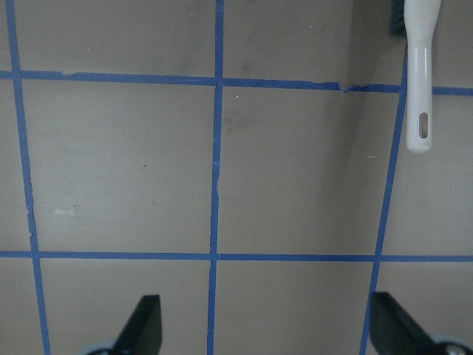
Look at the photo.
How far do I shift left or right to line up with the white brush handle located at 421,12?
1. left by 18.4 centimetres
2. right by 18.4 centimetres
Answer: 2
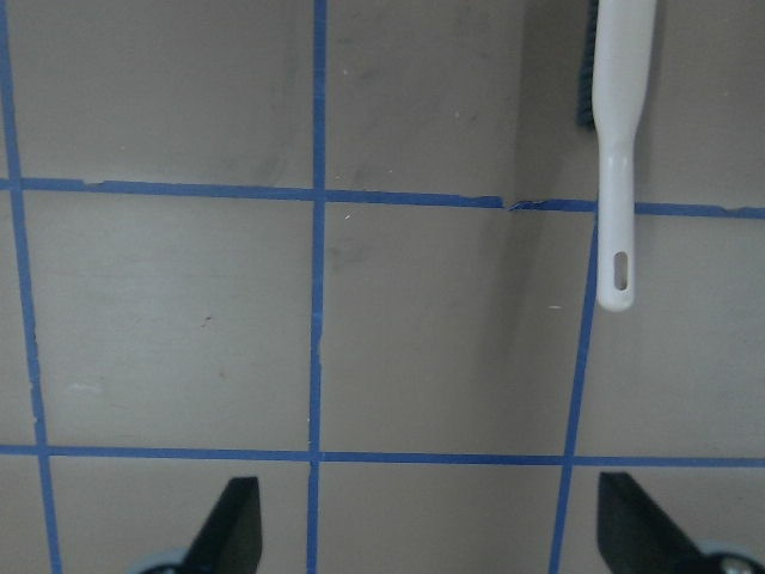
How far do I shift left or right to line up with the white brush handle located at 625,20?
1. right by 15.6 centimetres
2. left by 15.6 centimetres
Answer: 1
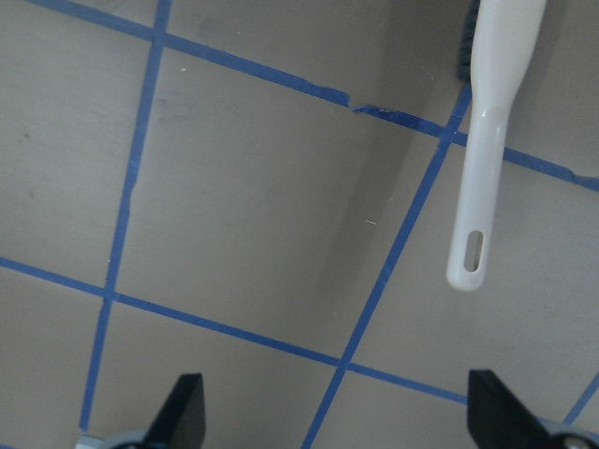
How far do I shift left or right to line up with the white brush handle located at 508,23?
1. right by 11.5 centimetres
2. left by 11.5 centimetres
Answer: 1
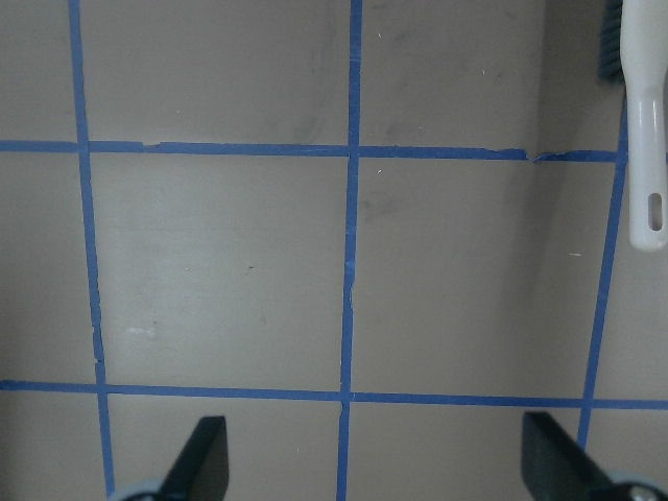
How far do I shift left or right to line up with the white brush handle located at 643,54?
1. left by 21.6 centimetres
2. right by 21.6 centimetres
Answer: 2
